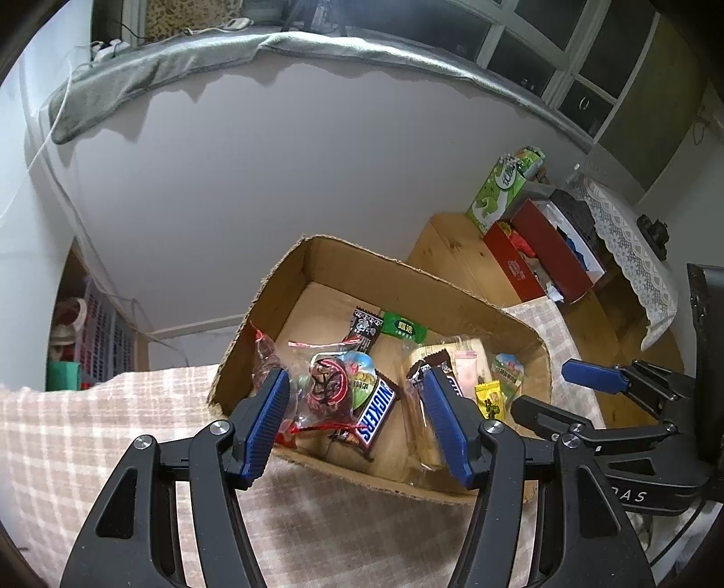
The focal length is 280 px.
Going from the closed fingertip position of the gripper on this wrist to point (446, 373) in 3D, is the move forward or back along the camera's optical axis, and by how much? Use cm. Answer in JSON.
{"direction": "forward", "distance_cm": 6.6}

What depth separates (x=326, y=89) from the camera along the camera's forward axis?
1.261ft

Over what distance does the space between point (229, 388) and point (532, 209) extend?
31.77 inches

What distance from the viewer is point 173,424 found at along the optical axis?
0.592 feet

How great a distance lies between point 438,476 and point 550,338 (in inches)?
9.84

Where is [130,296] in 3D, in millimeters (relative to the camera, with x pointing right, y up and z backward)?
(-653, 13, -609)

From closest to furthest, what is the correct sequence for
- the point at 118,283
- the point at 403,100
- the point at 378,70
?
the point at 378,70
the point at 403,100
the point at 118,283

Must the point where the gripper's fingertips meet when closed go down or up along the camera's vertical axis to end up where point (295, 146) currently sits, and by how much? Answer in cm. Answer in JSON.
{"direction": "up", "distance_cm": 33.3}

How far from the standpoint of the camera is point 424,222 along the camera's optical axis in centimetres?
81.6

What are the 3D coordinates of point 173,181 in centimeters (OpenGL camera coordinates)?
(-35.6, 23.3, -41.9)

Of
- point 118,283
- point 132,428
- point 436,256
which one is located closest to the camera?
point 132,428

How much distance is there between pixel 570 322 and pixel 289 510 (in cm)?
92.8

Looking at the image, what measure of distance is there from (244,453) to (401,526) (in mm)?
195

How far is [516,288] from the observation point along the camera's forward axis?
2.294 ft

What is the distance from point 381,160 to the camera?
1.857ft

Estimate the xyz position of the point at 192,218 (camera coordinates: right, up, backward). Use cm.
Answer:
(-35.8, 18.0, -51.4)

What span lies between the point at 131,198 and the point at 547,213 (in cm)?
108.8

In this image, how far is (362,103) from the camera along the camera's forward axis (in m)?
0.429

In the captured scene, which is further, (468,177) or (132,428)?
(468,177)

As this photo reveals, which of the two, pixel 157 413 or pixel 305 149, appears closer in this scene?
pixel 157 413

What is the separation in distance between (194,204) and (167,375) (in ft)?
1.402

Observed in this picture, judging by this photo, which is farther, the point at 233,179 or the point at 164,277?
the point at 164,277

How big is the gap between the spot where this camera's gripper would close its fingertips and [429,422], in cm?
9.6

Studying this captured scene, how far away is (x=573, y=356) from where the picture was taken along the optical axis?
0.308 meters

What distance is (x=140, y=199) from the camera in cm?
41.0

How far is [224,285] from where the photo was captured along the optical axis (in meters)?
0.744

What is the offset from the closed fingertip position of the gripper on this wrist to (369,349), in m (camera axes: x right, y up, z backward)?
(0.012, -0.009, -0.118)
